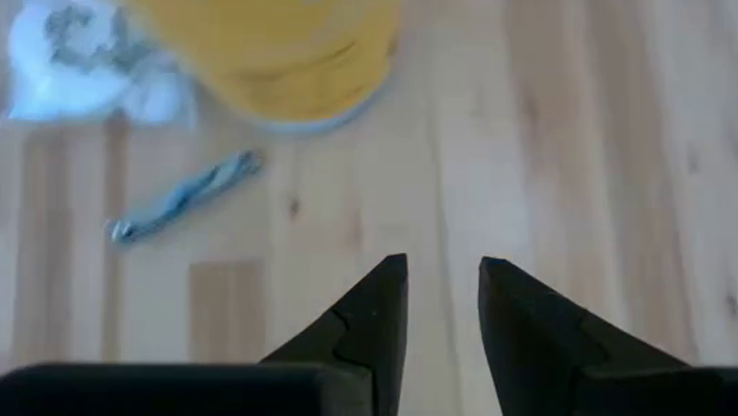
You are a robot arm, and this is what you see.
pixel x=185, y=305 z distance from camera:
0.239m
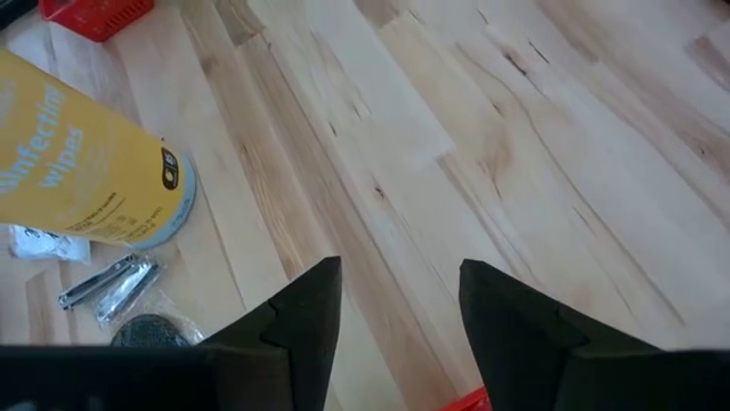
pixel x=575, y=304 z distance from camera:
0.250m
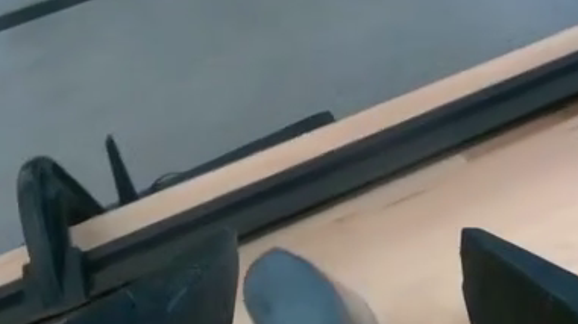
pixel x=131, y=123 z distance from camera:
1.469m
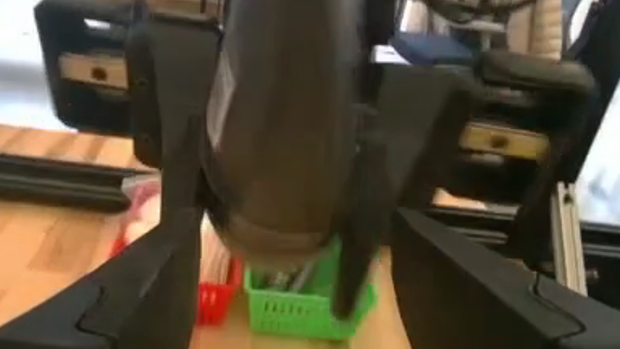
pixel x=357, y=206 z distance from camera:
0.138m
